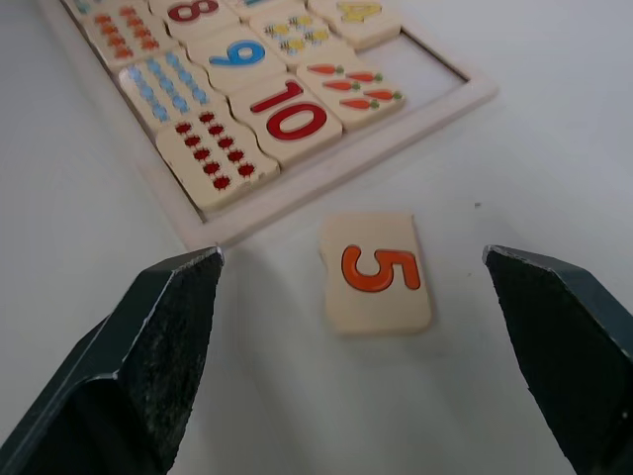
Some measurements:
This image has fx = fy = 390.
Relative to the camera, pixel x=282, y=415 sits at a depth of 0.092 metres.
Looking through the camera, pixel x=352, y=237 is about 0.112 metres away.
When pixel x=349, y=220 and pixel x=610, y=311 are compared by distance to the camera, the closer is pixel x=610, y=311.
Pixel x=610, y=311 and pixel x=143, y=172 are 0.125 metres apart.
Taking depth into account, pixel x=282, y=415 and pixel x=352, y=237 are 0.050 metres apart.
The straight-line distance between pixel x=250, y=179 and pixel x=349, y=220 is 0.033 metres.
